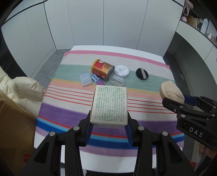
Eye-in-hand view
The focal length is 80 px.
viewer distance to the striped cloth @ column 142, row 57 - 14.9 inches.
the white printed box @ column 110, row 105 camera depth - 3.8 inches.
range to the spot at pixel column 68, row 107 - 9.3 inches.
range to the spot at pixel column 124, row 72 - 11.6 inches.
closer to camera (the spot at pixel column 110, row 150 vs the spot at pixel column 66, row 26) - The spot at pixel column 110, row 150.
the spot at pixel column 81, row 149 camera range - 7.0 inches.
